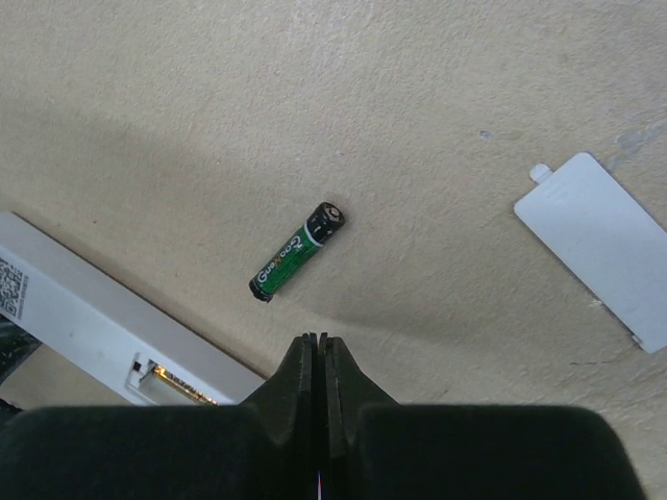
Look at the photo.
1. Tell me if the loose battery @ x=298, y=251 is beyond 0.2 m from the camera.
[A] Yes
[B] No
[B]
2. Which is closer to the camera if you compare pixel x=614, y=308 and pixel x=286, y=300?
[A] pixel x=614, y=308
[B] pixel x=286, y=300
[A]
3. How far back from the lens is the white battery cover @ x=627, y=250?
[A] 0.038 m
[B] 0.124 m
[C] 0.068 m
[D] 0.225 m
[B]
